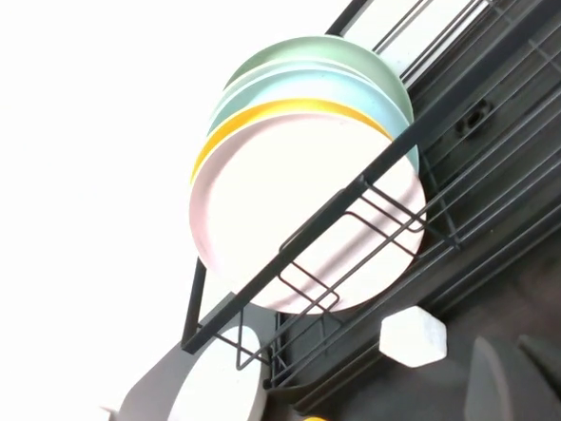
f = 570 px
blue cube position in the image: not visible
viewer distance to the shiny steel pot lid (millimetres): can't see any shiny steel pot lid
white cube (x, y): x=415, y=336
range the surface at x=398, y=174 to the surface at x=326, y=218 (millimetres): 75
